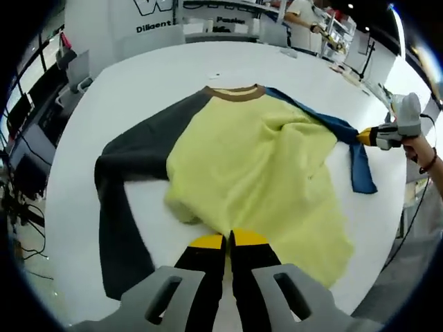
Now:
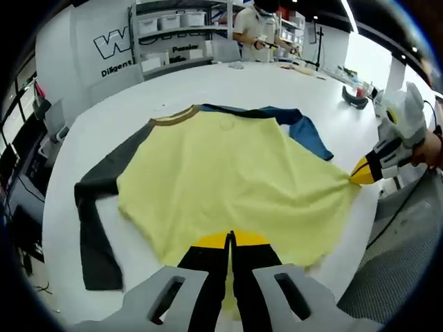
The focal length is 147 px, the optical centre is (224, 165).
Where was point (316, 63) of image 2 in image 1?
[361, 74]
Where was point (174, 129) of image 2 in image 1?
[237, 107]
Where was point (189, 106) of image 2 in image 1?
[251, 85]
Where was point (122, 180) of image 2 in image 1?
[170, 162]
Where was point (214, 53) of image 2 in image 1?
[260, 33]
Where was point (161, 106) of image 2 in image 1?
[215, 75]
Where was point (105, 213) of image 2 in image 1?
[138, 201]
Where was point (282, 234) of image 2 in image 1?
[333, 255]
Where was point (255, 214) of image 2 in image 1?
[319, 233]
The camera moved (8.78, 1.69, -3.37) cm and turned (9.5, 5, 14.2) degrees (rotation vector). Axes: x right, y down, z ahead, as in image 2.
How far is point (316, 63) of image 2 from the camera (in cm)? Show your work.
In image 1: (361, 74)
Lens distortion: too large to triangulate
Depth by eye ~ 139.6 cm
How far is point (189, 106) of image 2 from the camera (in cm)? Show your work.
In image 1: (251, 85)
Lens distortion: too large to triangulate
Depth by eye ~ 38.2 cm
